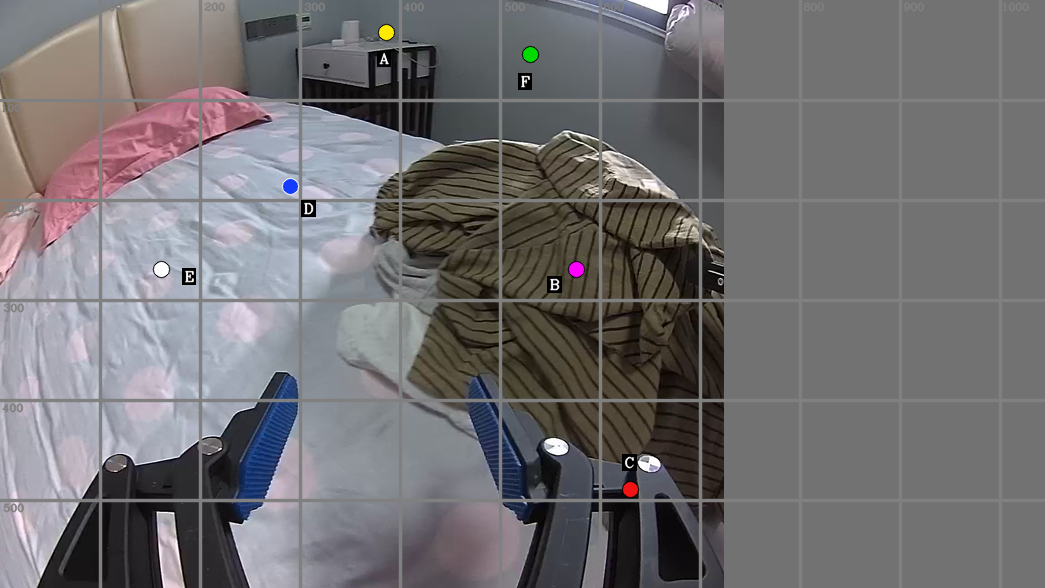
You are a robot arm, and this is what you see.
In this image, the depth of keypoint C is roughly 5.4 cm.
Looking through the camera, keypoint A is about 110.8 cm away.
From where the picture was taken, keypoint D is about 53.2 cm away.
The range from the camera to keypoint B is 21.9 cm.
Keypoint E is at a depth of 42.5 cm.
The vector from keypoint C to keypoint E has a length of 51.7 cm.
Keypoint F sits 81.6 cm from the camera.
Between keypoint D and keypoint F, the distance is 94.3 cm.
